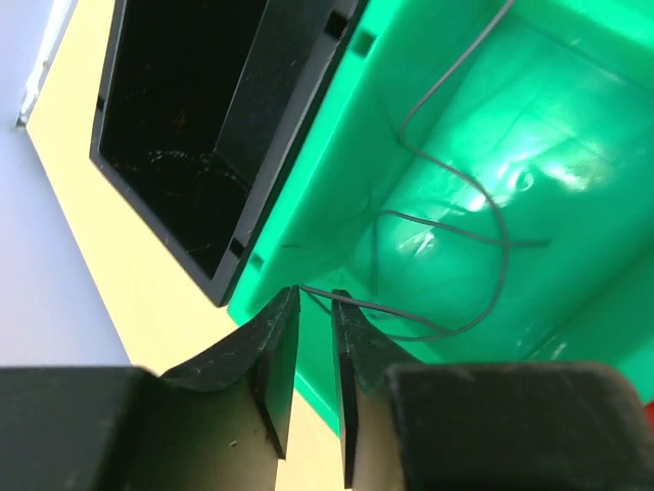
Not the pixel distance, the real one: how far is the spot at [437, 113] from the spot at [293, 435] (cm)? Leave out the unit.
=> 24.1
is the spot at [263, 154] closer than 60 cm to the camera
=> Yes
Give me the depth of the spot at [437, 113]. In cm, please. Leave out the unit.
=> 17.4
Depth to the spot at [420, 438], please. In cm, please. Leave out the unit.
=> 3.1
